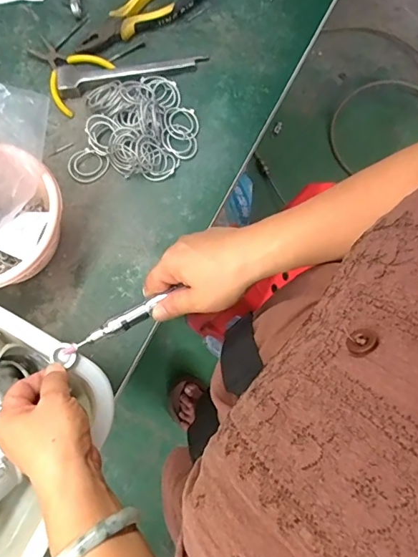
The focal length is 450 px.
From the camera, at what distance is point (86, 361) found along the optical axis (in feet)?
1.316

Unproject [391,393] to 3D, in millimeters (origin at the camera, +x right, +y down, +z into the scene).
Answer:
(68, 43, 173)

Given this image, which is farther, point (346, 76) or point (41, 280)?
point (346, 76)

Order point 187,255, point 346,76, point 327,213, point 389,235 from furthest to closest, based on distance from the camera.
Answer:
1. point 346,76
2. point 187,255
3. point 327,213
4. point 389,235

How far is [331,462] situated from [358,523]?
0.021 meters

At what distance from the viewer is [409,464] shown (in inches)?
6.12

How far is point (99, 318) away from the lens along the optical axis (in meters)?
0.492

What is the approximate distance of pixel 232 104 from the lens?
0.547 meters

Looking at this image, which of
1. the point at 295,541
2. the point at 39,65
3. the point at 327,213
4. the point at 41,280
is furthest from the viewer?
the point at 39,65

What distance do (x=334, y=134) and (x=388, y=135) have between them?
177 mm

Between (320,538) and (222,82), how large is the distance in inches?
20.22

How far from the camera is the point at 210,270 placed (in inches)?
13.72

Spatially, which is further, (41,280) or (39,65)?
(39,65)

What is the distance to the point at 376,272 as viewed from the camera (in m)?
0.210

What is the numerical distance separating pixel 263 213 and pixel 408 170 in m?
1.018

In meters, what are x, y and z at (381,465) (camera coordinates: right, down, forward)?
(0.059, 0.064, 0.159)

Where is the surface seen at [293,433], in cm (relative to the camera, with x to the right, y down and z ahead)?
(3.4, 6.2, 18.4)

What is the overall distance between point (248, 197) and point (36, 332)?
89.5 centimetres

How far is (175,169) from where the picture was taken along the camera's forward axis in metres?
0.527

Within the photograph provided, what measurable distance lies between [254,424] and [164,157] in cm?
39.4

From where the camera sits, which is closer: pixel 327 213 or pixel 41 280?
pixel 327 213

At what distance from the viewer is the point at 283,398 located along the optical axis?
0.201 meters

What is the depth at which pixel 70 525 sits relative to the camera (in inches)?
11.77
